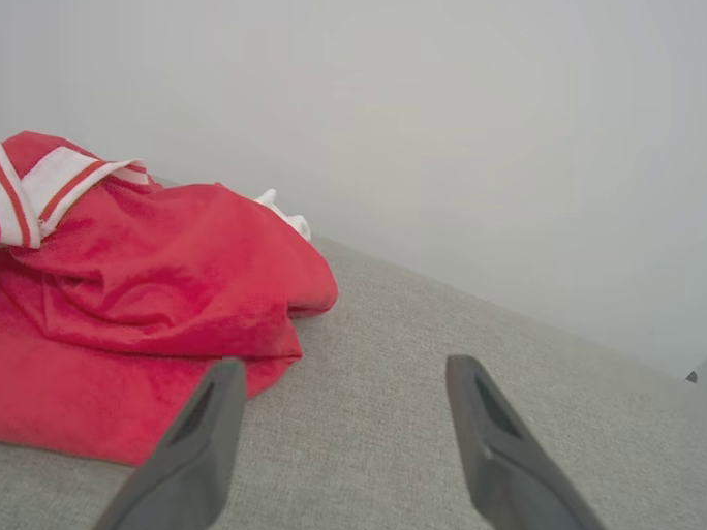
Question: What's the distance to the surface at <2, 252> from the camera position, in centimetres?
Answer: 24.6 centimetres.

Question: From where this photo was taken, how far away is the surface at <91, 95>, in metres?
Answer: 0.571 metres from the camera.

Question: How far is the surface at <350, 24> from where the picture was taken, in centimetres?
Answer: It's roughly 52.4 centimetres from the lens.

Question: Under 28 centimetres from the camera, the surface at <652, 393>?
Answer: no

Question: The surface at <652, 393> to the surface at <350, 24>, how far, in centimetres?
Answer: Around 43.9 centimetres.

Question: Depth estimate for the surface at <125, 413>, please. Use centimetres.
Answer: 20.7 centimetres or so.

